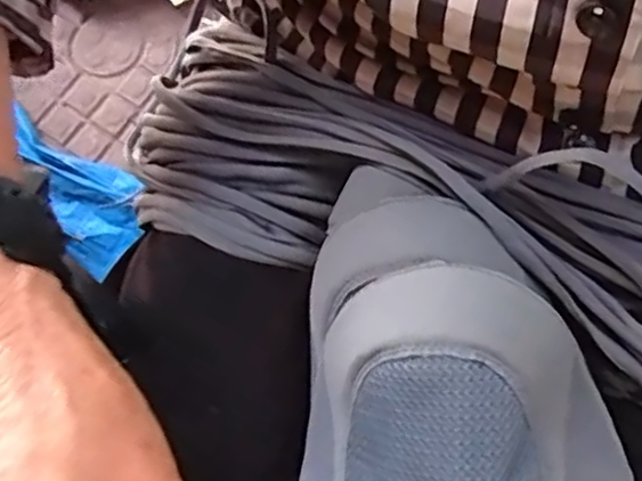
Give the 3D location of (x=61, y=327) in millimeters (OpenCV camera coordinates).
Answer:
(-73, 25, 221)

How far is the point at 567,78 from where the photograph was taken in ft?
0.672

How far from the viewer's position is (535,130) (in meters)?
0.264

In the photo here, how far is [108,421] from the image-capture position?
210mm

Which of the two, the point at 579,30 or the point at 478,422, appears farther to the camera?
the point at 478,422

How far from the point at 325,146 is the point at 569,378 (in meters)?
0.132

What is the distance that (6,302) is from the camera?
0.722 feet

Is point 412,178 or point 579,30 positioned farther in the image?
point 412,178

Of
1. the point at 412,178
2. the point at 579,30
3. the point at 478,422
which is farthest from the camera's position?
the point at 412,178

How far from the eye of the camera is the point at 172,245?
13.13 inches

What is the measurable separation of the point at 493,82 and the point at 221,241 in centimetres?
13.7

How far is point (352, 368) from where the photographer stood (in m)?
0.241

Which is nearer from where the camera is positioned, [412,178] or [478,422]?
[478,422]

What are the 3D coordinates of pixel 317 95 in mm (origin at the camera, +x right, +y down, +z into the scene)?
(0, -60, 297)

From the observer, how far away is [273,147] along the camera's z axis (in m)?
0.305

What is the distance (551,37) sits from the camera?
0.195m

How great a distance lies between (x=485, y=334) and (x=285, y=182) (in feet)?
0.403

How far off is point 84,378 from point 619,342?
18.9 centimetres

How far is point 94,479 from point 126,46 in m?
0.697

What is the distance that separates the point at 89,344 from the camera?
0.730 ft

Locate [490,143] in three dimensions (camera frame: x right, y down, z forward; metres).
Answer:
(0.066, -0.038, 0.268)

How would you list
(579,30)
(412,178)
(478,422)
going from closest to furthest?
(579,30) < (478,422) < (412,178)

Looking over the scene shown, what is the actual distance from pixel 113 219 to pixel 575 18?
0.657 metres
